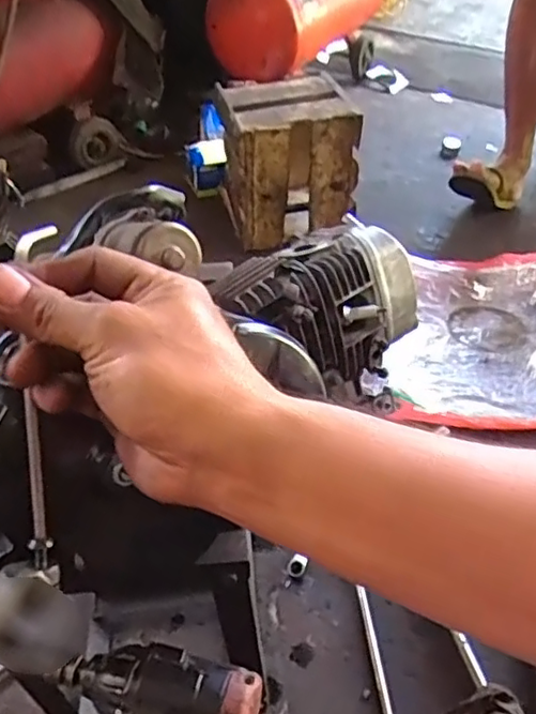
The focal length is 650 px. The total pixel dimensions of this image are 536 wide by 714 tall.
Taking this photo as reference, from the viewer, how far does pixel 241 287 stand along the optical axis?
527 millimetres

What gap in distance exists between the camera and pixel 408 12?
2.253 m

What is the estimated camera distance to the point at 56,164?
1.561 metres

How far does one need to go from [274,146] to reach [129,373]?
985 mm

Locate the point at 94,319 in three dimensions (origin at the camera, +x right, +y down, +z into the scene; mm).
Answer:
(-71, -15, 269)

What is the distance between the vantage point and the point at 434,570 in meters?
0.250

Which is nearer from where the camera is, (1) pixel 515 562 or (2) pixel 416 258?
(1) pixel 515 562

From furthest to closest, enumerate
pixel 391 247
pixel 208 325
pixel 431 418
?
pixel 431 418 → pixel 391 247 → pixel 208 325

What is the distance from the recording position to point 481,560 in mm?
247

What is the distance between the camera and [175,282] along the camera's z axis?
30.3 centimetres

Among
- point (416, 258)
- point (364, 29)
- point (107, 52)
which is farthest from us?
point (364, 29)

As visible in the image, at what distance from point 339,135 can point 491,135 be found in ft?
2.333

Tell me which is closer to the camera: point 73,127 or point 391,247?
point 391,247

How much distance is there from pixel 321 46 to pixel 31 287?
79.17 inches

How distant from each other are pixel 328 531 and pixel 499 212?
1245 mm

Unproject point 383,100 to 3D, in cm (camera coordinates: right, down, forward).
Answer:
(34.2, -75.8, 192.1)

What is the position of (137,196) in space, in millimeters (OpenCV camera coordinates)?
(-89, -110, 451)

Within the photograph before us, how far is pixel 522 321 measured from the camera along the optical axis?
1114 millimetres

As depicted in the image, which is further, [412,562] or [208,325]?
[208,325]

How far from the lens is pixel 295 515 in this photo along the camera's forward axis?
0.258 metres

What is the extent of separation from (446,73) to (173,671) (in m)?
1.935

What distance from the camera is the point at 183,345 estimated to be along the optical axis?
0.265 meters

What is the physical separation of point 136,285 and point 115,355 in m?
0.055
